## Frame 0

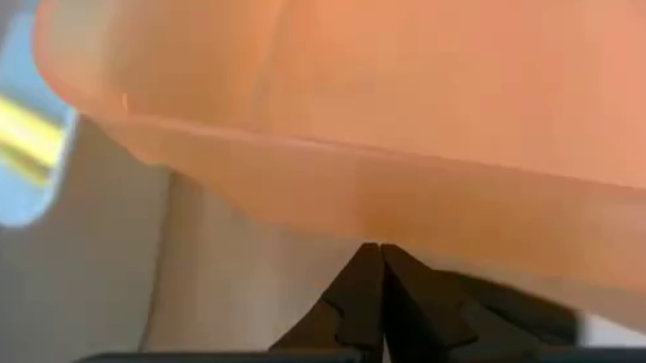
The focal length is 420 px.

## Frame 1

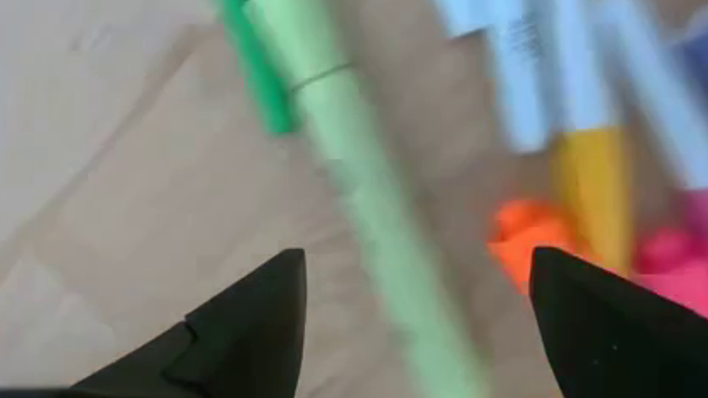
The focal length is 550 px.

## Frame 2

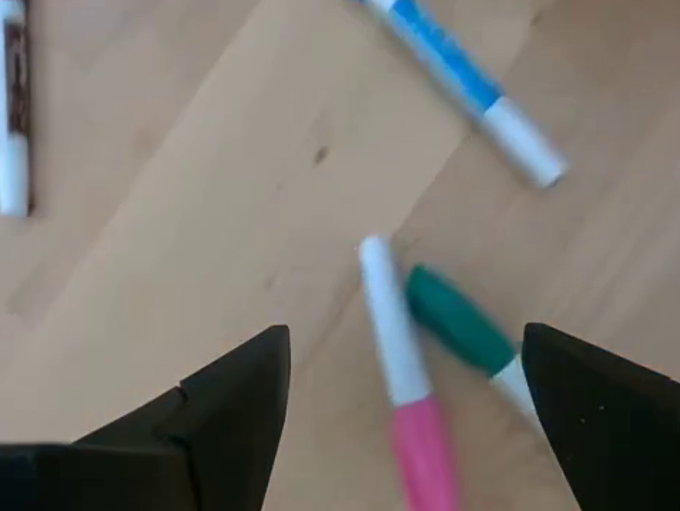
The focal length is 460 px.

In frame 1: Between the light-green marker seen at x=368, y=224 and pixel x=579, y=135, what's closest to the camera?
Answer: Pixel x=579, y=135.
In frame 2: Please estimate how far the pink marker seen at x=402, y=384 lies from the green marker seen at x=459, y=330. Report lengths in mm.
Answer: Approx. 23 mm.
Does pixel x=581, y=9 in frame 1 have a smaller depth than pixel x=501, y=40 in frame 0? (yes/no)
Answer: Yes.
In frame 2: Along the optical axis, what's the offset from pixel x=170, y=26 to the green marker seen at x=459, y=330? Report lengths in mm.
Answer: Approx. -47 mm.
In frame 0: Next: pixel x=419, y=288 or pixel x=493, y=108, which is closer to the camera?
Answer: Pixel x=419, y=288.
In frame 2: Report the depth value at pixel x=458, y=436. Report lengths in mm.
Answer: Approx. 135 mm.
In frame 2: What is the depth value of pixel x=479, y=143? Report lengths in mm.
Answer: Approx. 146 mm.
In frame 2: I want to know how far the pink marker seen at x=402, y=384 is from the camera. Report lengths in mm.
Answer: Approx. 135 mm.
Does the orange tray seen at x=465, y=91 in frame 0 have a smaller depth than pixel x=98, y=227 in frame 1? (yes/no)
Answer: Yes.
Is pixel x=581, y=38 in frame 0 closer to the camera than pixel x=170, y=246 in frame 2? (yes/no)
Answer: Yes.
